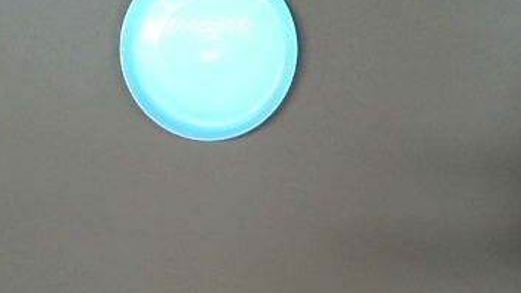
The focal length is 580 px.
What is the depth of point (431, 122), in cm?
59.9
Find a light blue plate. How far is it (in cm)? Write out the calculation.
Pixel: (210, 36)
Opposite edges: (120, 49), (296, 49)
Span in the image = 296 - 120 = 176 px
Actual span: about 18.3 cm
Distance from the camera = focal length * actual span / span in the image = 580 * 18.3 / 176 = 60.3 cm
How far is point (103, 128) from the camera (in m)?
0.636
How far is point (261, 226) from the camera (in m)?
0.637
